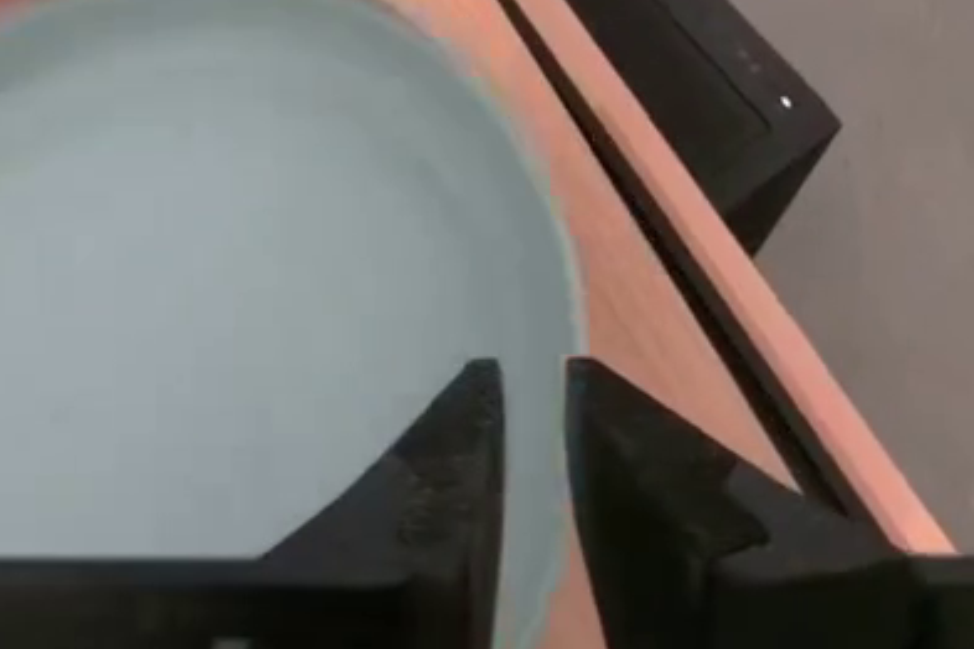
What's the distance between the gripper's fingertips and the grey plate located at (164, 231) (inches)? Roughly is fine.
My estimate: 5 in.
